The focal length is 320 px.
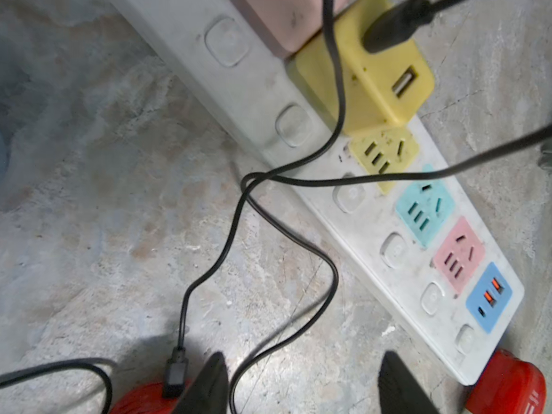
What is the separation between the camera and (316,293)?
0.618 ft

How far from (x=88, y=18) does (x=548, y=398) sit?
17.48 inches

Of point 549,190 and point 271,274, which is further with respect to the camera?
point 549,190

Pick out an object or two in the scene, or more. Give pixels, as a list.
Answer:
- cable (175,376)

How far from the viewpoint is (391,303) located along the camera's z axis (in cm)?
17.7

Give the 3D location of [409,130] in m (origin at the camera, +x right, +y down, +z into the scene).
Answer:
(0.073, -0.039, 0.164)

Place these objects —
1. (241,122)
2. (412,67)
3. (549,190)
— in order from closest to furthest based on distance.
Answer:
(412,67)
(241,122)
(549,190)

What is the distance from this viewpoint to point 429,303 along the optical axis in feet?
0.597

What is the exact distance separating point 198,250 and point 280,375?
0.277 ft

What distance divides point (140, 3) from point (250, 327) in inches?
5.83

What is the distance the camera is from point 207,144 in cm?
15.7

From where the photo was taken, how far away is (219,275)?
168mm

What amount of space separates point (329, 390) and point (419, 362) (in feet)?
0.242

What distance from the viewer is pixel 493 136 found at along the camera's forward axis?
226mm

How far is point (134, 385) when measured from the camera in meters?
0.162

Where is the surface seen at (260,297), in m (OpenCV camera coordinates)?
(-0.007, 0.045, 0.177)

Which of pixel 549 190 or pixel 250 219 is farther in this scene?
pixel 549 190

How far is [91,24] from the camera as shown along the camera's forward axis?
0.135 meters
